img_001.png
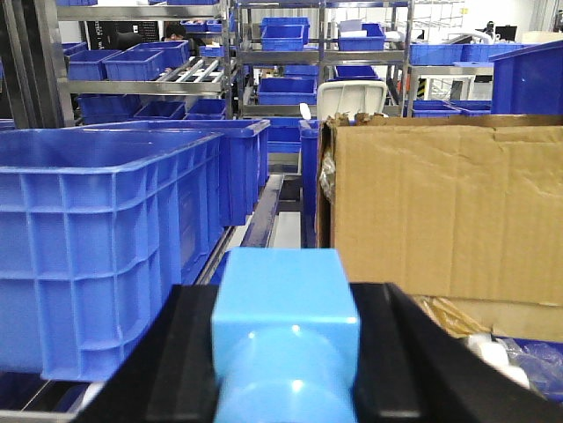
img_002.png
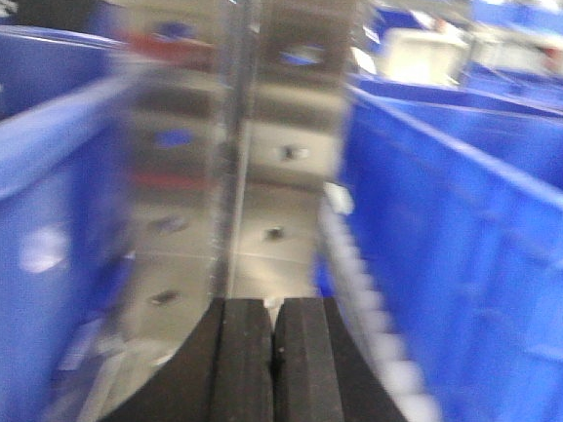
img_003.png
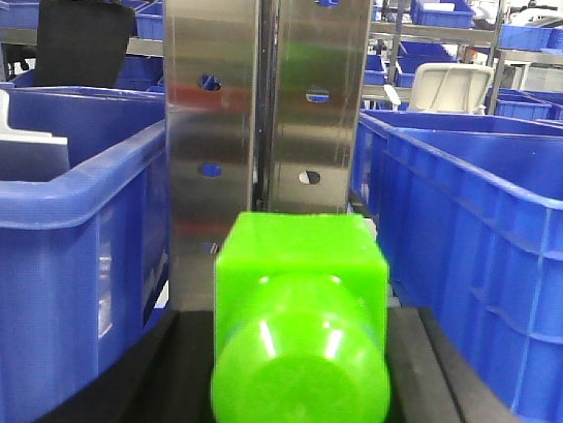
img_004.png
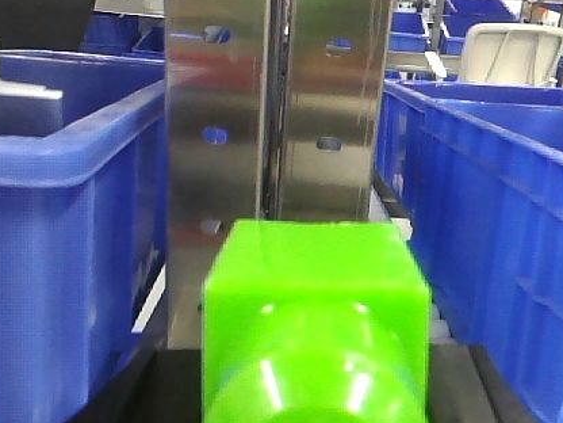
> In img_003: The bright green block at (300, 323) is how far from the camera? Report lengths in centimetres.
8.1 centimetres
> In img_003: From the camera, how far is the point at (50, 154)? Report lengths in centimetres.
21.9 centimetres
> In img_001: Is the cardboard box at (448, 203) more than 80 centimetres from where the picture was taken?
No
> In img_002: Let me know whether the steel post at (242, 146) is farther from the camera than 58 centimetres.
No
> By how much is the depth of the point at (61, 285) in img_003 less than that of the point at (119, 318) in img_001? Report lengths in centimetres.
10.1 centimetres
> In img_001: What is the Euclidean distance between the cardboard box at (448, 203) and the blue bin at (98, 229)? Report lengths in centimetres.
28.2 centimetres
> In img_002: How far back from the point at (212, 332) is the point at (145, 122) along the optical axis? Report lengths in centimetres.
12.7 centimetres
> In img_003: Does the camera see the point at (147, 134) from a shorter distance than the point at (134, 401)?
No
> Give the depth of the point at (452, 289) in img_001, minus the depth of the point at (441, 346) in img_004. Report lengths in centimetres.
28.4 centimetres
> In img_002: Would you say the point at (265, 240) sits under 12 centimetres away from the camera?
No
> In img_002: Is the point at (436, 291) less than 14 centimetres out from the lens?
No
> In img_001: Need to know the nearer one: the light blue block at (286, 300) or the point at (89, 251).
The light blue block at (286, 300)
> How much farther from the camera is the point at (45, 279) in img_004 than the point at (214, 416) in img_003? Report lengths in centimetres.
18.2 centimetres
